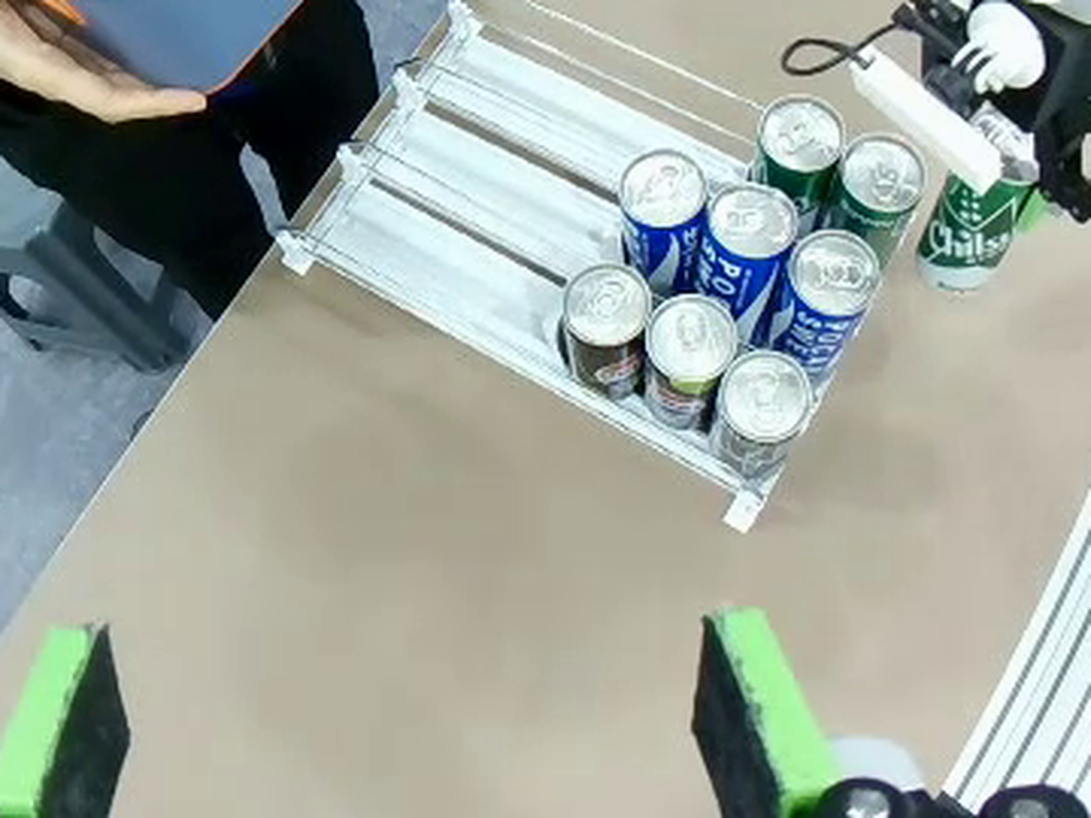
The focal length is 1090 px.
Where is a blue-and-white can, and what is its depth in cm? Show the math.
Position in the image: (665, 192)
Edges: (622, 224), (701, 224)
Size in the image = 701 - 622 = 79 px
Actual size ~ 4.5 cm
Distance = focal length * actual size / size in the image = 1090 * 4.5 / 79 = 62.1 cm
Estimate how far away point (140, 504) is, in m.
0.751
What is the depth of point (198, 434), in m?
0.761
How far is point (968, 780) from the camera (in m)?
0.685
